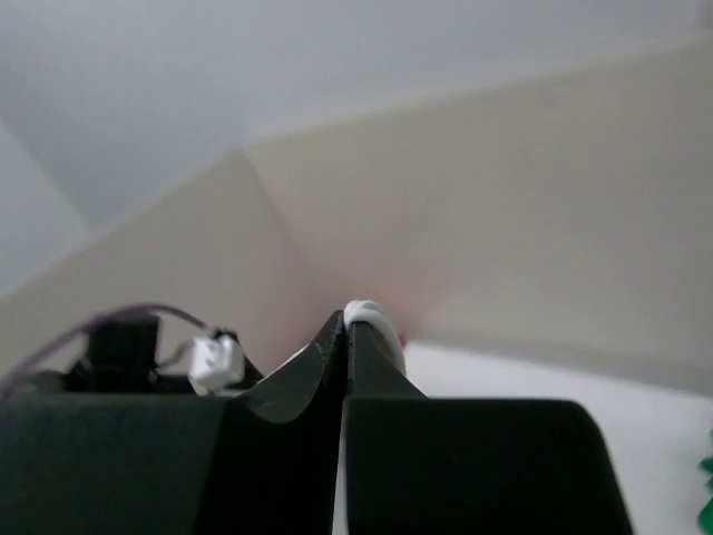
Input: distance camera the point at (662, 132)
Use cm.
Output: about 51.0 cm
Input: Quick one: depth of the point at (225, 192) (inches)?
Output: about 37.8 in
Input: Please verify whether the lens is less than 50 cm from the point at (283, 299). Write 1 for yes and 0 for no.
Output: 0
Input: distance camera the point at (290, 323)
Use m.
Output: about 1.120 m
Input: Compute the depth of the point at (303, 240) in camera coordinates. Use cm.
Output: about 104.6 cm
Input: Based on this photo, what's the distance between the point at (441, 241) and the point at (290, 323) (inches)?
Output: about 19.5 in
